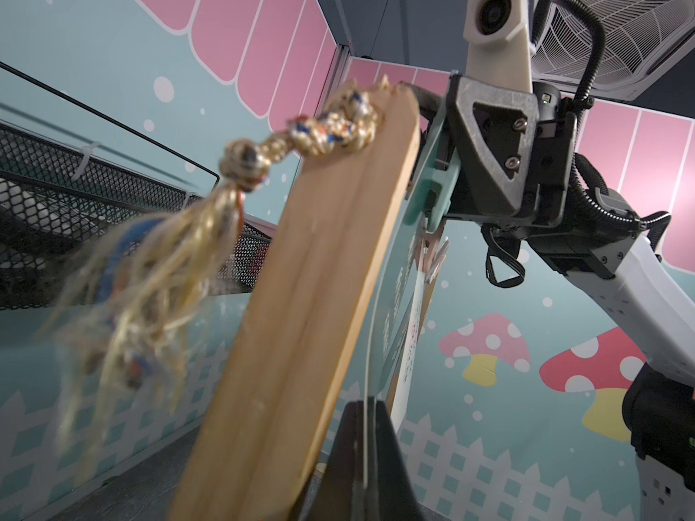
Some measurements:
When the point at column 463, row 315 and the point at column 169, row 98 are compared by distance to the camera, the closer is the point at column 169, row 98.
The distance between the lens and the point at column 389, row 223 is seven centimetres.
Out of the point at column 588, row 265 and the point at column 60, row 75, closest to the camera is the point at column 588, row 265.
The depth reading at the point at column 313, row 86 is seventy-three centimetres.
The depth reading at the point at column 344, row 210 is seven centimetres.
